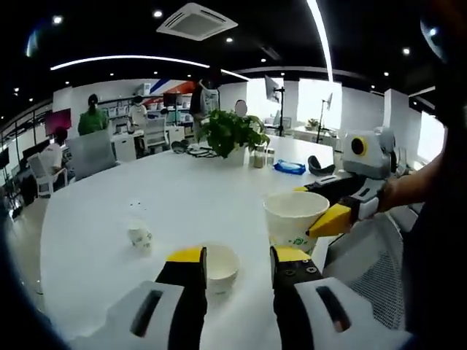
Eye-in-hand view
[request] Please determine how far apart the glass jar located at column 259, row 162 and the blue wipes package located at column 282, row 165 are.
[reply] 13.1 cm
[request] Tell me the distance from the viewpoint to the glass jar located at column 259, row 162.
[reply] 84.5 cm
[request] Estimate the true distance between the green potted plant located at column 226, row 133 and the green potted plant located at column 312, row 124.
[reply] 384.4 cm
